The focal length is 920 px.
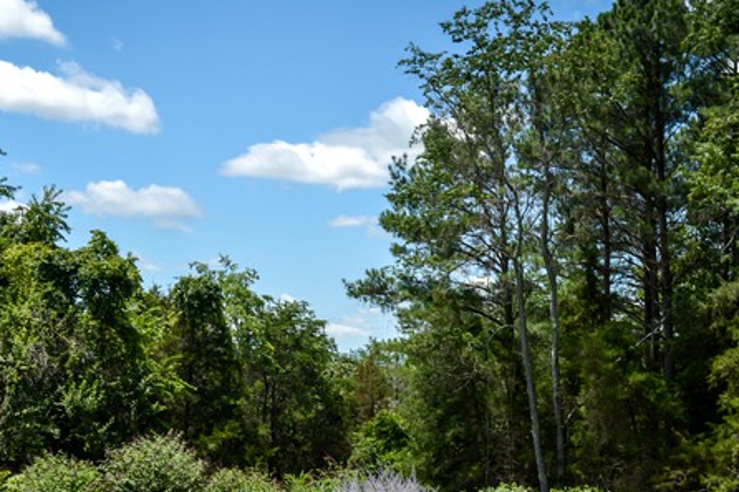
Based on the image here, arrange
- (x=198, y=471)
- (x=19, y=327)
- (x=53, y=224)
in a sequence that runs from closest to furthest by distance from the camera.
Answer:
1. (x=198, y=471)
2. (x=19, y=327)
3. (x=53, y=224)

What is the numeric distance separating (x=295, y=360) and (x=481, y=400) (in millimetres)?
8687

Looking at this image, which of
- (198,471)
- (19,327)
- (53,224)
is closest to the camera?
(198,471)

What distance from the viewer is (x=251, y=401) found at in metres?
30.1

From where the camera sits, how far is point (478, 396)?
24.2 metres

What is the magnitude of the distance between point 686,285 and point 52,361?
48.4 ft

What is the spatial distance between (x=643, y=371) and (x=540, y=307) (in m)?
3.46

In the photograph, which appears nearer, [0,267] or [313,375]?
[0,267]

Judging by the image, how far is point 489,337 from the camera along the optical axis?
24.0m

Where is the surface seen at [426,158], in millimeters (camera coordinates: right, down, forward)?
(1405, -2186, 23653)

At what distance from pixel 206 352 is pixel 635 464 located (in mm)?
11981

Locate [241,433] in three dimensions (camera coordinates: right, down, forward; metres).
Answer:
(-3.80, 5.55, 26.78)

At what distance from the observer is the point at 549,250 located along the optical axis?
22561 millimetres

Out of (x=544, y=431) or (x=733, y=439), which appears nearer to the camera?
(x=733, y=439)

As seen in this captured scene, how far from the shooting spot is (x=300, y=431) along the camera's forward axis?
1249 inches

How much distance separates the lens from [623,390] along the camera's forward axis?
2149cm

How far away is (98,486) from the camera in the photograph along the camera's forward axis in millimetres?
16171

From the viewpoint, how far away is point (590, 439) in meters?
21.9

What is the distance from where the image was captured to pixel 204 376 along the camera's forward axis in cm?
2638

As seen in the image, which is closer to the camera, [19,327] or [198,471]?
[198,471]

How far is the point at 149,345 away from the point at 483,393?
28.8 feet

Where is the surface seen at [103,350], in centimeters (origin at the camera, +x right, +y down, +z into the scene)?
(-639, 250, 2153)

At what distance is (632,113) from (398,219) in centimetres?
625
